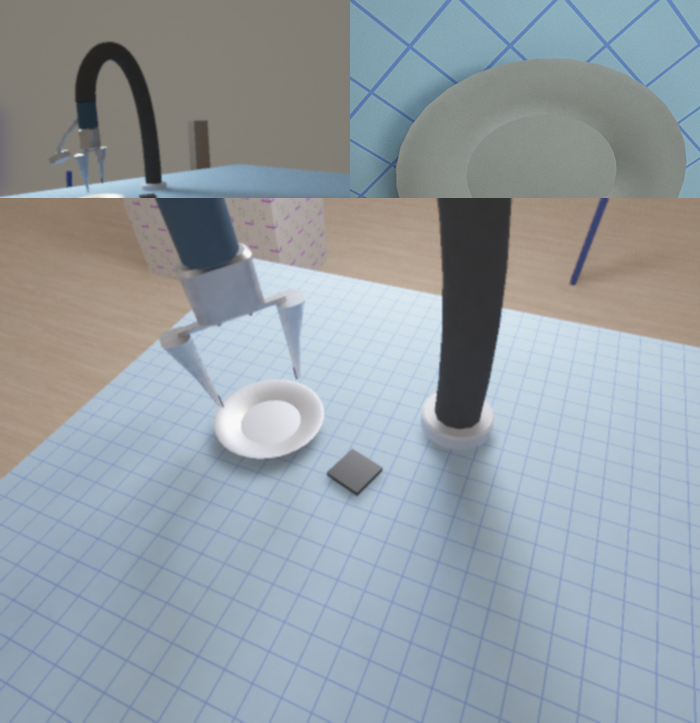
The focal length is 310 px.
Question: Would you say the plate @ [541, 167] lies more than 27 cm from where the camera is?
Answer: No

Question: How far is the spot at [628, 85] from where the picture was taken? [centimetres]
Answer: 12.3

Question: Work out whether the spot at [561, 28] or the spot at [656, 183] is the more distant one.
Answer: spot at [656, 183]

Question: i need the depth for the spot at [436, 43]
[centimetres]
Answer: 12.7

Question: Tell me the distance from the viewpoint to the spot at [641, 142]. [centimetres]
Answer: 14.1

